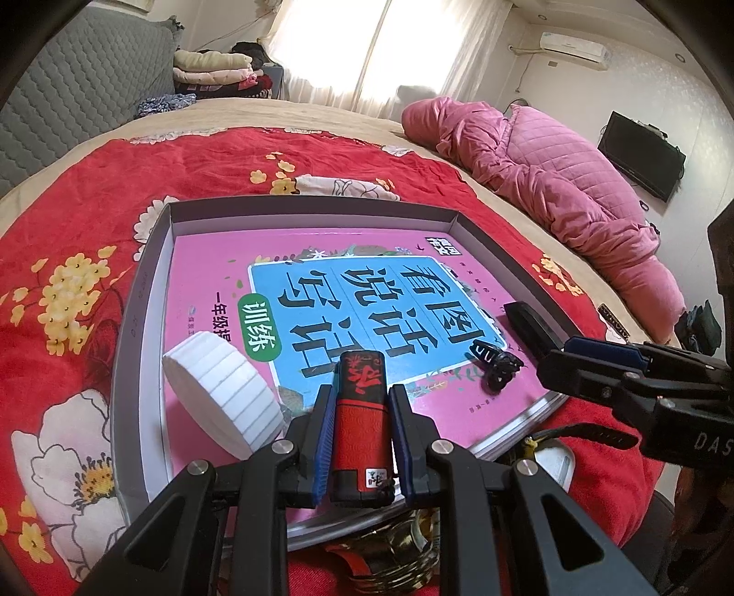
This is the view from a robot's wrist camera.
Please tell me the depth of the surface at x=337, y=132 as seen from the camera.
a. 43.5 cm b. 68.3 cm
b
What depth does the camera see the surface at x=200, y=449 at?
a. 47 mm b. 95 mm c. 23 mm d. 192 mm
b
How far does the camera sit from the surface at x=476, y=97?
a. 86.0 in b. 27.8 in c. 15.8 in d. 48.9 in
a
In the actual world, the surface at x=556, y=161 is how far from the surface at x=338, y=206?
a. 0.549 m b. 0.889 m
b
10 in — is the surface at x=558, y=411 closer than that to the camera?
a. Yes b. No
a
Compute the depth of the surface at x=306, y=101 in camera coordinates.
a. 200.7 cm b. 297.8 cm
a
